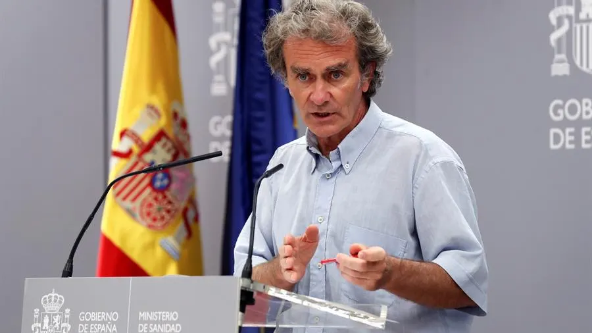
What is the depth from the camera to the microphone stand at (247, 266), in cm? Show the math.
Edges: (273, 167), (239, 328)
Actual size across the line of sight: about 27.1 cm
Size in pixels = sqrt((273 - 239)^2 + (328 - 167)^2) = 165 px
Focal length: about 2480 px
Distance = focal length * actual size / size in pixels = 2480 * 27.1 / 165 = 407.3 cm
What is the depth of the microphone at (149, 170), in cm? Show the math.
Edges: (62, 277), (220, 151)
Actual size across the line of sight: about 34.6 cm
Size in pixels = sqrt((220 - 62)^2 + (277 - 151)^2) = 202 px
Distance = focal length * actual size / size in pixels = 2480 * 34.6 / 202 = 424.8 cm
